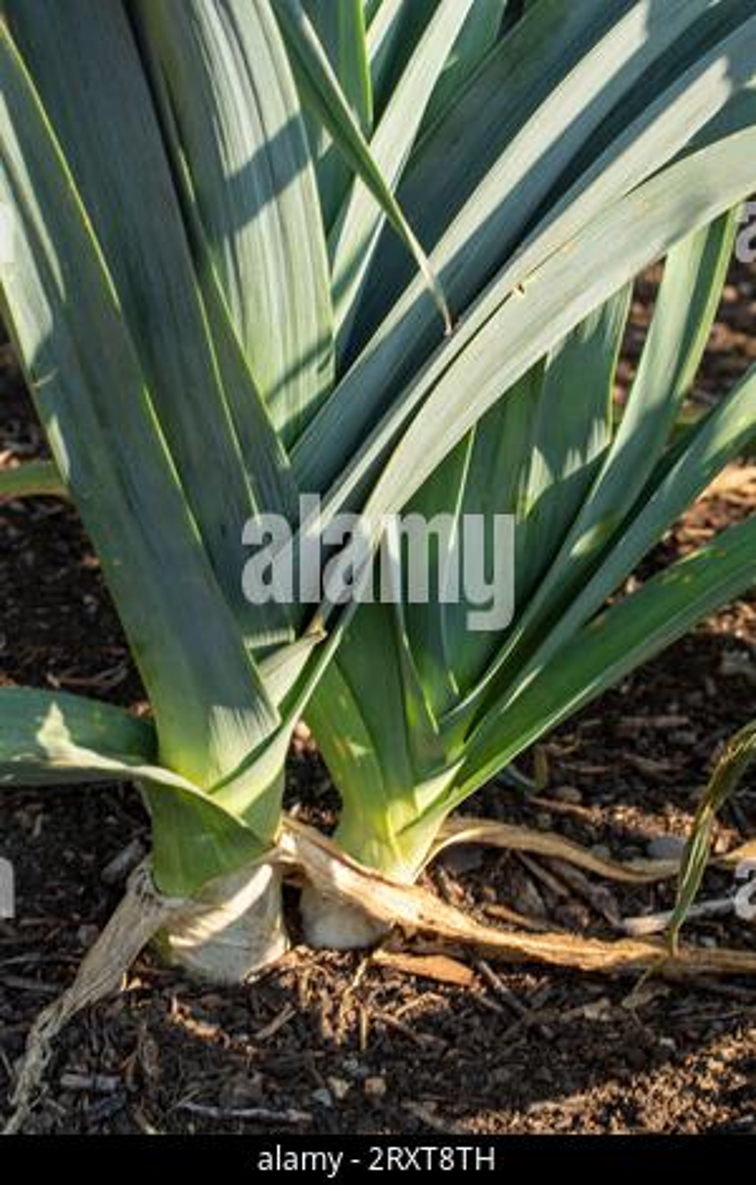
I'm curious how wide the white leek shaft at pixel 230,929 is.
[A] 0.05 meters
[B] 0.02 meters
A
I need the actual distance from the white leek shaft at pixel 230,929 to the broad green leaf blade at pixel 633,432, not the on-screen one.
[A] 0.25 meters
[B] 0.69 meters
[C] 0.49 meters
[D] 0.35 meters
A
how long the wood chip at pixel 427,966 is?
[A] 0.07 meters
[B] 0.04 meters
B
